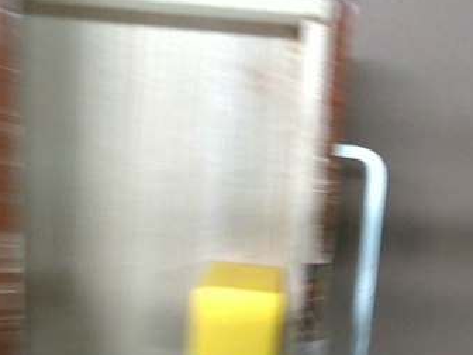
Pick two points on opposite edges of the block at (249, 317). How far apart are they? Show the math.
Physical size ≈ 5.5 cm
Opposite edges: (189, 312), (283, 321)
Size in the image = √((283 - 189)² + (321 - 312)²) = 94 px
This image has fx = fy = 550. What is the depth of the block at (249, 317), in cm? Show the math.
Depth = focal length × physical size / size in the image = 550 × 5.5 / 94 = 32.2 cm
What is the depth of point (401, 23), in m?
0.447
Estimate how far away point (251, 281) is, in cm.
33.3
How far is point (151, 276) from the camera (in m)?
0.362
